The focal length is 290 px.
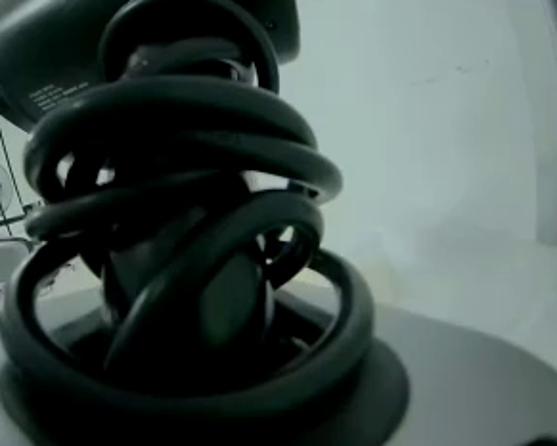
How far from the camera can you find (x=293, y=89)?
0.66 metres

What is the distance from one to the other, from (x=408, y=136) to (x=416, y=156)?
0.099ft

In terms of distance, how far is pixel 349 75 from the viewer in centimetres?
46.5

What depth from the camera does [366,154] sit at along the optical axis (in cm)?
52.8

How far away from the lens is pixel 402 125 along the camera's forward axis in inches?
16.37

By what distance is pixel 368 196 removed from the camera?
57.6 cm

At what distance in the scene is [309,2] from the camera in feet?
1.47

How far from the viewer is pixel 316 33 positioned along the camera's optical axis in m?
0.48

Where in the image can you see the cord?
(175, 221)

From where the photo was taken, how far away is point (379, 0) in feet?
1.07

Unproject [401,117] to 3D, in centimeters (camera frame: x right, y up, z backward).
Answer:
(18.8, 14.6, -41.2)

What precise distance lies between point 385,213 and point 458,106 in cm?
25.6

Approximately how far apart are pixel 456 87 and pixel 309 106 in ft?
1.22

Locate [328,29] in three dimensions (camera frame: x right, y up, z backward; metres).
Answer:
(0.105, 0.334, -0.448)
